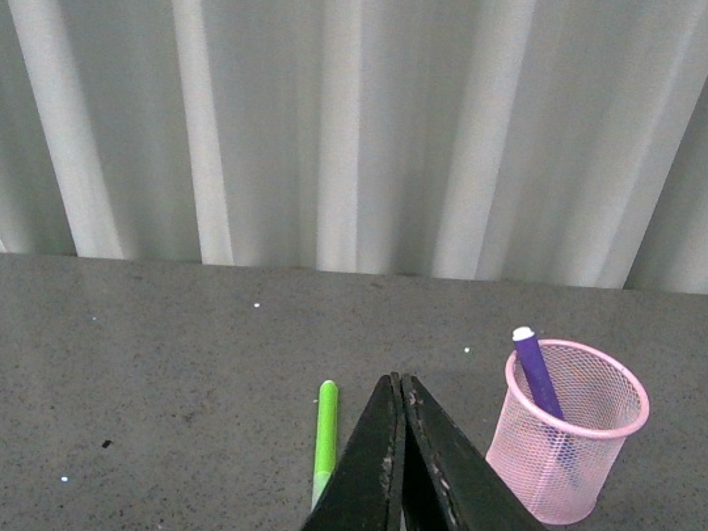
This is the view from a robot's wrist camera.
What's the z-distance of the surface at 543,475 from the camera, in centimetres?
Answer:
34 centimetres
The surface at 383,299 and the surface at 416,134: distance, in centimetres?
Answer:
19 centimetres
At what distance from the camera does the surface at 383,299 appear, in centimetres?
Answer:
60 centimetres
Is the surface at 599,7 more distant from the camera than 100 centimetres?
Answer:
no
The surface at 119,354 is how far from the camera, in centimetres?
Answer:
49 centimetres
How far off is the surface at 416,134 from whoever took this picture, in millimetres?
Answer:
594 millimetres
